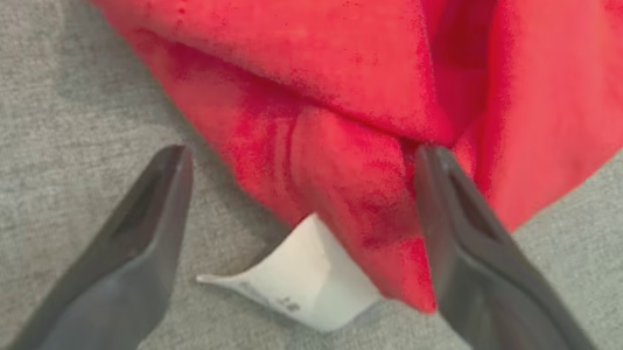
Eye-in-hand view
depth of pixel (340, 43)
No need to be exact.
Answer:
0.10 metres
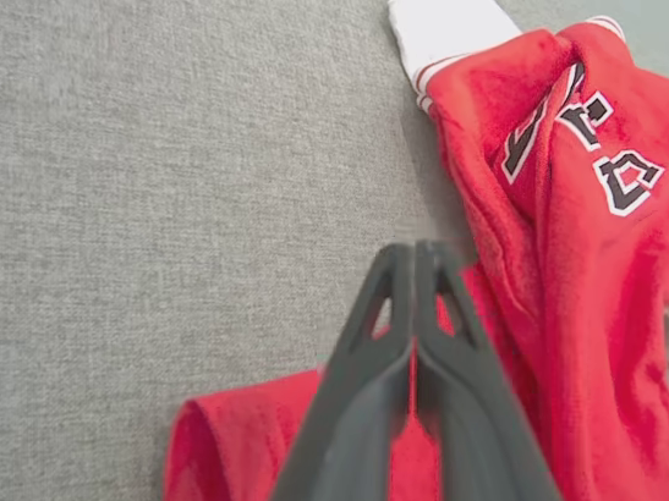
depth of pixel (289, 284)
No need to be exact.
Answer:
0.19 metres
